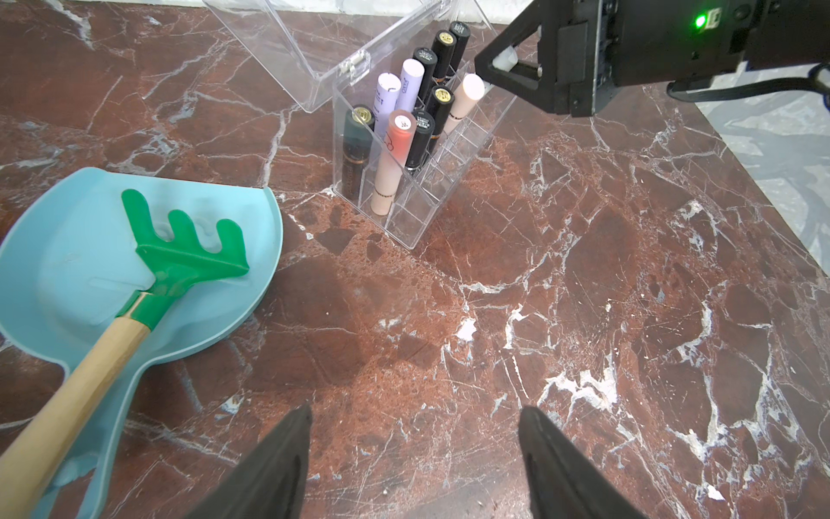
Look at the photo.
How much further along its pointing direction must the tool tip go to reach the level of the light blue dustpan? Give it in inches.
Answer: 4.0
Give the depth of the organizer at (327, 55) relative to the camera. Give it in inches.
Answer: 12.5
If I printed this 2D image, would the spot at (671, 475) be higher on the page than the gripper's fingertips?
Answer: no
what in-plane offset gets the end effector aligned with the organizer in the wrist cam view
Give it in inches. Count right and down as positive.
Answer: -3.7, -5.1
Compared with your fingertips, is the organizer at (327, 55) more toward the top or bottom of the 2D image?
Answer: top
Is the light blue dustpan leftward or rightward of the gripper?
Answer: left
